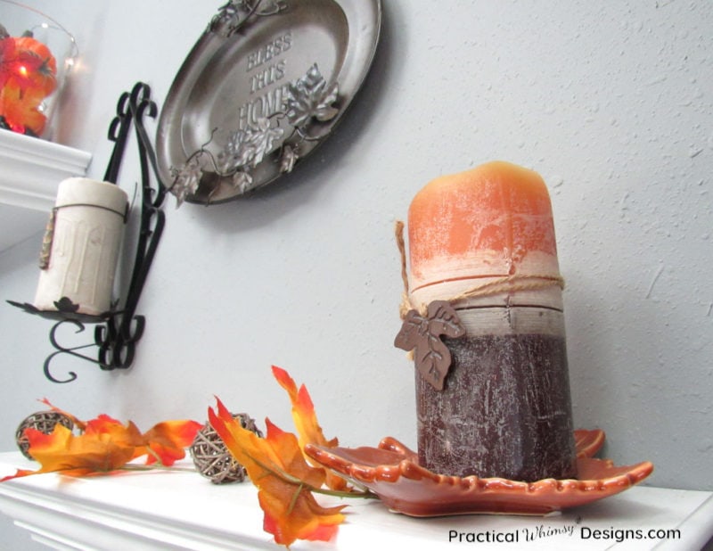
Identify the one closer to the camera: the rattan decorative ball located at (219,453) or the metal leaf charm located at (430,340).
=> The metal leaf charm
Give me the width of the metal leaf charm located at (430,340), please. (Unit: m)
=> ~0.034 meters
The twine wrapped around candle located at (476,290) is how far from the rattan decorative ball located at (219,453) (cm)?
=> ~21.6 centimeters
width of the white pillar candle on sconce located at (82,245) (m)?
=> ~0.074 meters
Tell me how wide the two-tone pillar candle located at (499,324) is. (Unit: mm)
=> ~76 millimeters
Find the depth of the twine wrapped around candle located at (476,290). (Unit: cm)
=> ~39.6 centimeters
